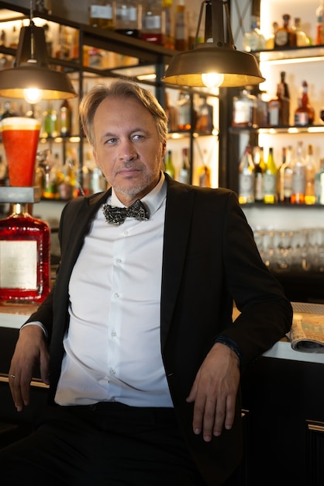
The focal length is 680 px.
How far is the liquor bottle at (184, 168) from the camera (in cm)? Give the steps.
Edge pixels: (184, 148), (183, 183)
Physical size ≈ 26.5 cm
Apparent size = sqrt((184 - 183)^2 + (183 - 148)^2) = 35 px
Distance from the camera = focal length * physical size / apparent size = 680 * 26.5 / 35 = 514.9 cm
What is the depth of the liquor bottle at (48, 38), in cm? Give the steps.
Edge pixels: (45, 24), (51, 56)
Physical size ≈ 24.4 cm
Apparent size = sqrt((51 - 45)^2 + (56 - 24)^2) = 33 px
Distance from the camera = focal length * physical size / apparent size = 680 * 24.4 / 33 = 502.8 cm
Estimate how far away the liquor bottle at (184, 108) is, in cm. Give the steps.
Edge pixels: (183, 91), (184, 130)
Physical size ≈ 28.5 cm
Apparent size = sqrt((184 - 183)^2 + (130 - 91)^2) = 39 px
Distance from the camera = focal length * physical size / apparent size = 680 * 28.5 / 39 = 496.9 cm
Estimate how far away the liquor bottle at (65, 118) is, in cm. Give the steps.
Edge pixels: (65, 100), (65, 137)
Physical size ≈ 28.3 cm
Apparent size = 137 - 100 = 37 px
Distance from the camera = focal length * physical size / apparent size = 680 * 28.3 / 37 = 520.1 cm
